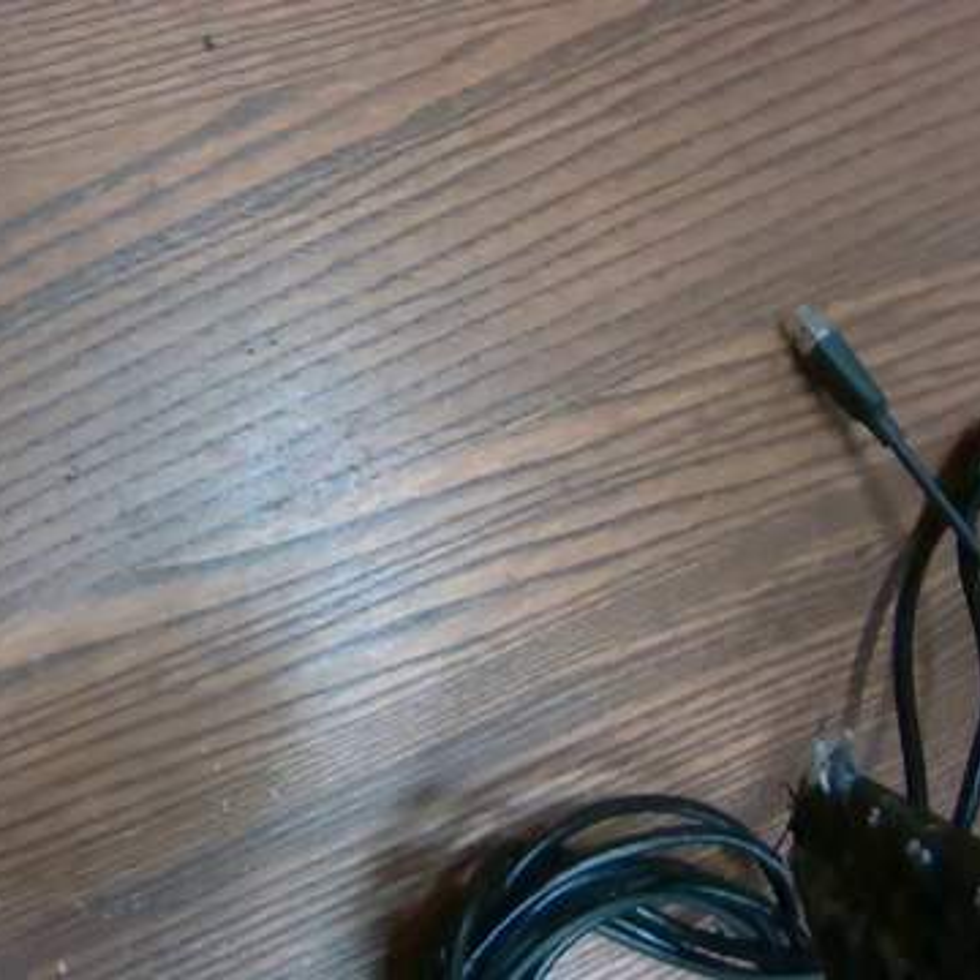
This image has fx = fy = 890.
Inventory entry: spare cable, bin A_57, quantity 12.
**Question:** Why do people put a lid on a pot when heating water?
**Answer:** A lid keeps the heat in, so the water boils sooner.

**Question:** Which vertical way does the arm shift, in its camera's picture, to aim straight at the coil at [635, 886]?
**Answer:** down

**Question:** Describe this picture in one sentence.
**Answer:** Black cables, one coiled and one ending in a metal-tipped plug, lie on a brown wood-grain surface next to a dark, rough-edged object in the lower right corner.

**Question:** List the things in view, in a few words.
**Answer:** Black cables, a plug, a dark rough-edged object, a wood-grain surface

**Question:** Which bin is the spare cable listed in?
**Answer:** The spare cable is listed in bin A_57.

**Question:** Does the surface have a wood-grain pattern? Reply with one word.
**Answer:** Yes

